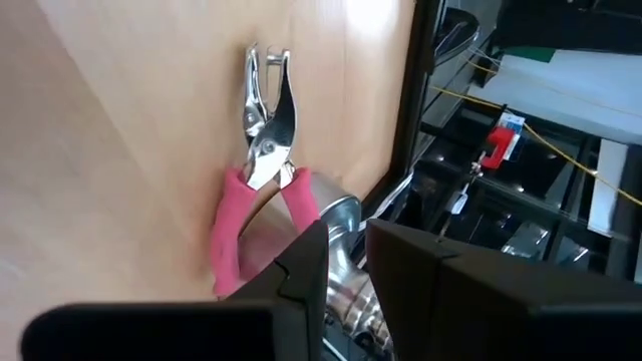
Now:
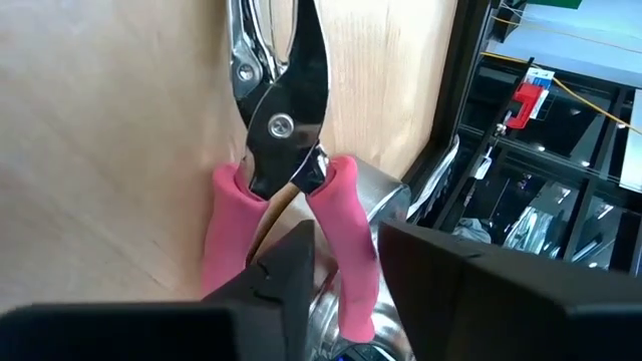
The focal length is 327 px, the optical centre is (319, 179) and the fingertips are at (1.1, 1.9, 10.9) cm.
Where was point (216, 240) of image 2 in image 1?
[223, 213]
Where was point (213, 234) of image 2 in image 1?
[222, 209]
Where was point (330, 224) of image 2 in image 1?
[294, 209]
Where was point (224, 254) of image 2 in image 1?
[227, 223]
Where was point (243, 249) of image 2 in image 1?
[239, 220]
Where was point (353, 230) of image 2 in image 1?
[308, 215]
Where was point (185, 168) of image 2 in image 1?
[209, 168]
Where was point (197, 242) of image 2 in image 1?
[210, 215]
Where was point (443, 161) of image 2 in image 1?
[398, 187]
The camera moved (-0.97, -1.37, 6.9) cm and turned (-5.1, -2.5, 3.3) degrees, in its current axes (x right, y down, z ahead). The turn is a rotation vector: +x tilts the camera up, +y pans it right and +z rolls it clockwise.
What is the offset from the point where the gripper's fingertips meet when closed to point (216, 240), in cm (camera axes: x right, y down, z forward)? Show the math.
In image 1: (223, 213)
Lens distortion: small
Corrected for the turn = (223, 213) rotated by (5.1, 2.5, -3.3) degrees = (240, 189)
Parallax in y = 189 - 240 = -51 px
Pixels from centre = 189 - 179 = 10 px
Depth = (focal length * move down - pixels from centre * move ahead) / parallax = (327 * (-1.37) - 10 * 6.9) / (-51) = (-447.99 - 69) / (-51) = -516.99 / (-51) = 10.1 cm
Right of the camera = (x - centre x) * depth / focal length = (216 - 319) * 10.1 / 327 = -3.2 cm
Down from the camera = (y - centre y) * depth / focal length = (240 - 179) * 10.1 / 327 = 1.9 cm
From the fingertips = (right, down, depth) - fingertips = (-3.2, 1.9, 10.1) - (1.1, 1.9, 10.9) = (-4.3, 0.0, -0.8) cm
Would closing now pinch that exact spot? maybe
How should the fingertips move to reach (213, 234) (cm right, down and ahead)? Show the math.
In image 1: (222, 209)
Lens distortion: small
Corrected for the turn = (222, 209) rotated by (5.1, 2.5, -3.3) degrees = (239, 185)
Parallax in y = 185 - 234 = -49 px
Pixels from centre = 185 - 179 = 6 px
Depth = (focal length * move down - pixels from centre * move ahead) / parallax = (327 * (-1.37) - 6 * 6.9) / (-49) = (-447.99 - 41.4) / (-49) = -489.39 / (-49) = 10.0 cm
Right of the camera = (x - centre x) * depth / focal length = (213 - 319) * 10.0 / 327 = -3.2 cm
Down from the camera = (y - centre y) * depth / focal length = (234 - 179) * 10.0 / 327 = 1.7 cm
From the fingertips = (right, down, depth) - fingertips = (-3.2, 1.7, 10.0) - (1.1, 1.9, 10.9) = (-4.3, -0.2, -0.9) cm
Would closing now pinch that exact spot? maybe
